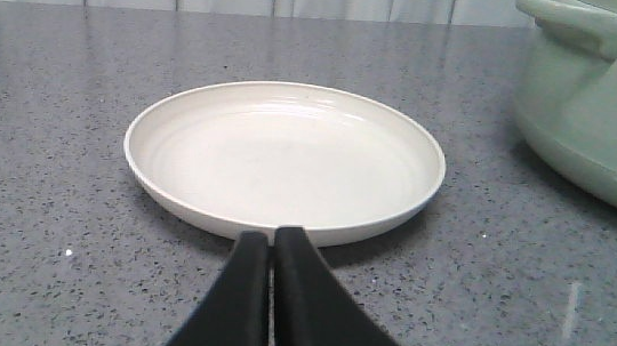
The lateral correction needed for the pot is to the right.
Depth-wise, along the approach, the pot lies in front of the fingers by 0.214 meters.
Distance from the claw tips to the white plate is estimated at 0.256 meters.
